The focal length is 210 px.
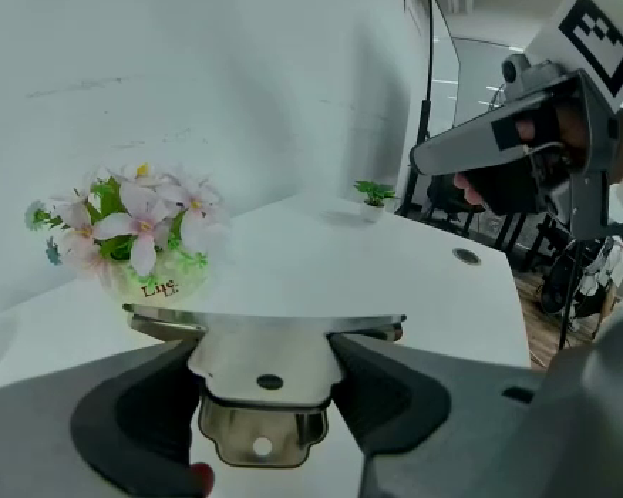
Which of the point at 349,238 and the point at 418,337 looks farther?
the point at 349,238

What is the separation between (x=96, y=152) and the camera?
21.6cm

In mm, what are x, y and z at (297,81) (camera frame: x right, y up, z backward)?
(-18, 500, -542)

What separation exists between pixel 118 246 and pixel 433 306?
1.341 ft

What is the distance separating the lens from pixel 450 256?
445 mm

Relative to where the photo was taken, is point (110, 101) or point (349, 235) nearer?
point (110, 101)

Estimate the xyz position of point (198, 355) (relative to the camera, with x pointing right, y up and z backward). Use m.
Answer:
(-0.049, -0.050, -0.084)

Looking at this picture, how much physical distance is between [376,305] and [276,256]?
0.583 feet

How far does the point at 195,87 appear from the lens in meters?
0.32

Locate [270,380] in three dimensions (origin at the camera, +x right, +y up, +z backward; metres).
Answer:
(-0.013, -0.049, -0.072)

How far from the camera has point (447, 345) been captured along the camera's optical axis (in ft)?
0.83

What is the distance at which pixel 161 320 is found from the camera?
0.10 metres

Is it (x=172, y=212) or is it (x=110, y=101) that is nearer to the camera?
(x=172, y=212)

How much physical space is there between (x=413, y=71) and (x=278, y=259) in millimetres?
2215

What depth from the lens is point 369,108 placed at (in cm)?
100.8

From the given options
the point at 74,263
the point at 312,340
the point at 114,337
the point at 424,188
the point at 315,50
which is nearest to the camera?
the point at 312,340

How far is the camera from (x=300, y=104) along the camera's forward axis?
1.929 ft

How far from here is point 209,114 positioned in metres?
0.37

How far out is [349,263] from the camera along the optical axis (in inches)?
14.90

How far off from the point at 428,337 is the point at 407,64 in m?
2.02

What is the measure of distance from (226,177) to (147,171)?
27.2cm

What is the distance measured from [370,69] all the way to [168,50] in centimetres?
101.5

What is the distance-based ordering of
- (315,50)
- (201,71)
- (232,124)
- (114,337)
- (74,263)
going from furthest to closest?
(315,50) → (232,124) → (201,71) → (114,337) → (74,263)
